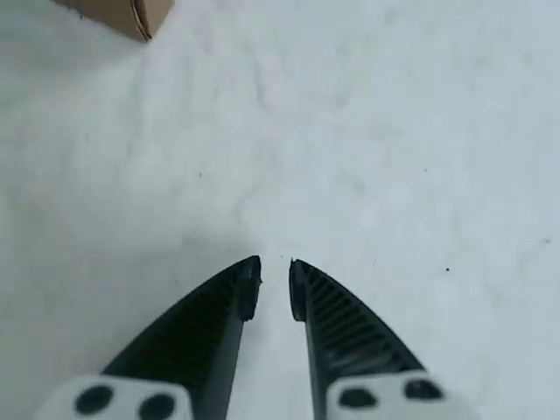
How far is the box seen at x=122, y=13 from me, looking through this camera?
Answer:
6.3in.
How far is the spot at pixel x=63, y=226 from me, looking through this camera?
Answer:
6.1in.
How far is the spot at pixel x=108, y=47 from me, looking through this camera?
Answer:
6.7in.
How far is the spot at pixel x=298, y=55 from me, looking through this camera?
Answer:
7.2in.
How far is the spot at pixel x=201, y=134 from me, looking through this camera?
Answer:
6.8in.
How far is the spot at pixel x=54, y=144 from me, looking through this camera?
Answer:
6.3in.
